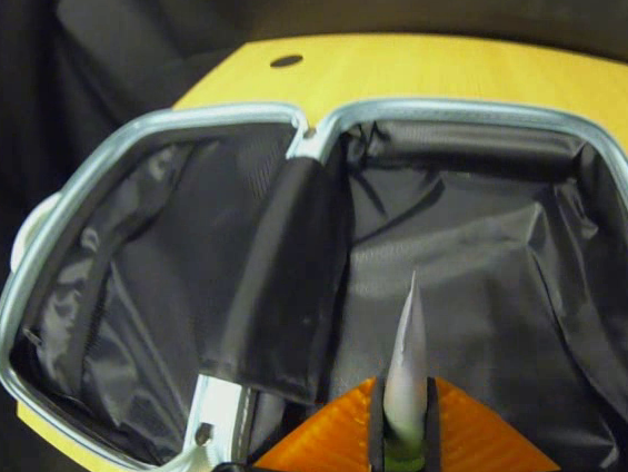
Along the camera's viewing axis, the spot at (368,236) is 250 millimeters out.
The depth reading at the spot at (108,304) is 253 millimeters.
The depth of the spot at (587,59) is 397 millimeters.
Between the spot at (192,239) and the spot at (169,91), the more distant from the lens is the spot at (169,91).
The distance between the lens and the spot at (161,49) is 599 millimeters.
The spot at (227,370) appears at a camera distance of 151 millimeters.
